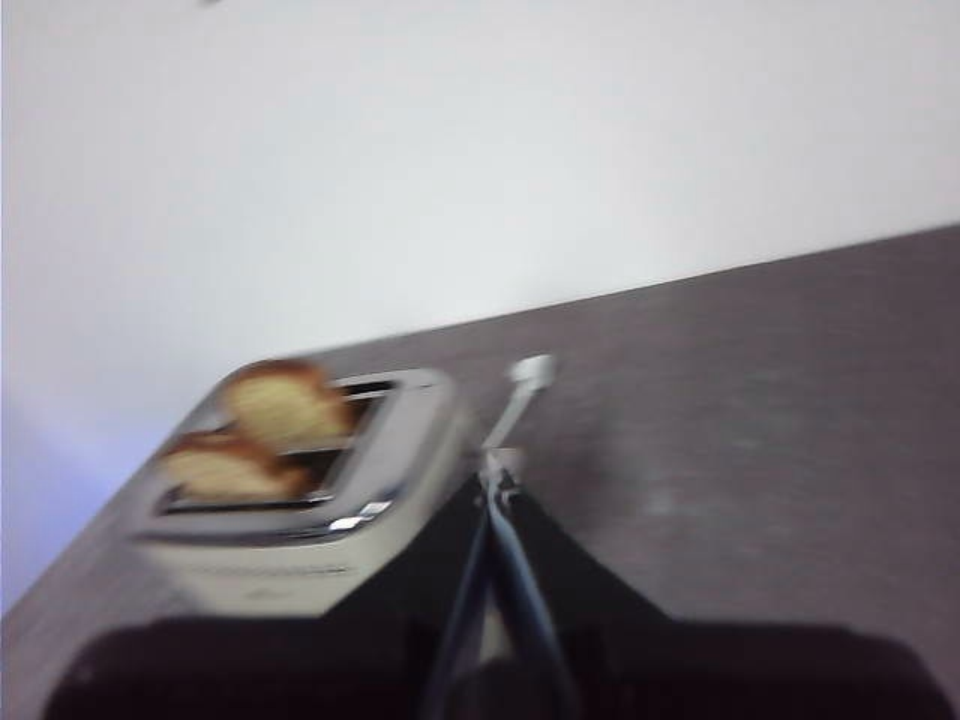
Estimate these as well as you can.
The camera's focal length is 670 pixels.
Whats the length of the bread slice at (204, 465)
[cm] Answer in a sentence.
The maximum extent of the bread slice at (204, 465) is roughly 9.5 centimeters.

